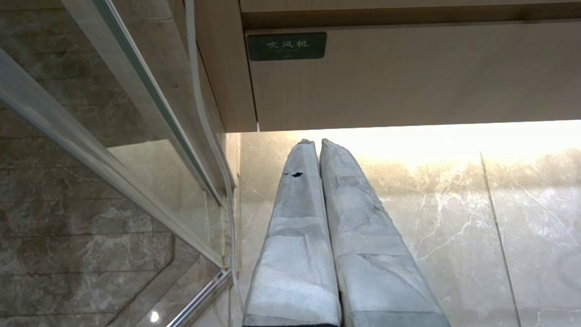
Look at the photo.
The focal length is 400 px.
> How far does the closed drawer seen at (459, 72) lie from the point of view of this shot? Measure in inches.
The closed drawer seen at (459, 72) sits about 23.0in away.
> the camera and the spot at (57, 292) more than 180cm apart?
no
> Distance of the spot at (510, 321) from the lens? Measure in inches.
Looks like 32.2in.
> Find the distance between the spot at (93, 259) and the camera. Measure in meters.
0.830m.
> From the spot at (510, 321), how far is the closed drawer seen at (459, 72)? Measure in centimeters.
55.8cm
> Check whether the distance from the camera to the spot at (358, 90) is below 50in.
yes
